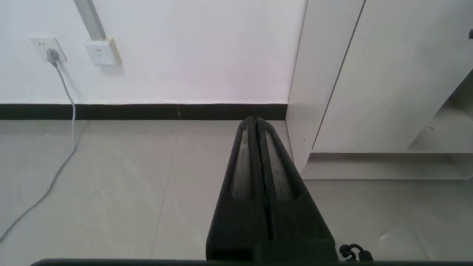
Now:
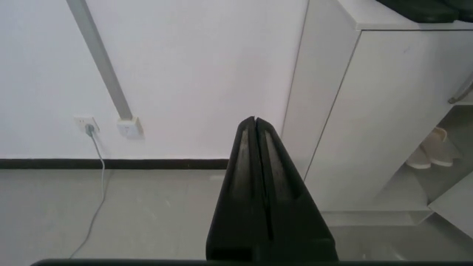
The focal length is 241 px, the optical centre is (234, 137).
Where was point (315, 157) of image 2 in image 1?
[353, 31]
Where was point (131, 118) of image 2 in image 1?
[103, 38]
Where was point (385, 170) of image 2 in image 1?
[448, 66]
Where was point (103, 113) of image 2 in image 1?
[68, 30]
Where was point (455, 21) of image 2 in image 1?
out of view
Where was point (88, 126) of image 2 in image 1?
[50, 52]
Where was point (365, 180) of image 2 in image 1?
[416, 88]
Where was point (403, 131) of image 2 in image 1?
out of view
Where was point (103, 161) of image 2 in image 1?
[74, 107]
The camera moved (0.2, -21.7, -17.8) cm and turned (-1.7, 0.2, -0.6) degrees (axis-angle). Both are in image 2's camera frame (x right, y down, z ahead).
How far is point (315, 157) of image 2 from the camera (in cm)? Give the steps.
Match in image 1: (353, 31)
Lens distortion: small
Corrected for the turn = (353, 31) rotated by (1.7, -0.2, 0.6) degrees = (355, 24)
Parallax in y = 24 − 157 = -133 px
Pixels from centre = 24 − 137 = -113 px
Depth = (focal length × move down − pixels from centre × move ahead) / parallax = (241 × (-21.7) − (-113) × (-17.8)) / (-133) = (-5229.7 − 2011.4) / (-133) = -7241.1 / (-133) = 54.4 cm
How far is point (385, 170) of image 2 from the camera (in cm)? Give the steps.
Match in image 1: (448, 66)
Lens distortion: too large to triangulate
Depth ≈ 59.0 cm
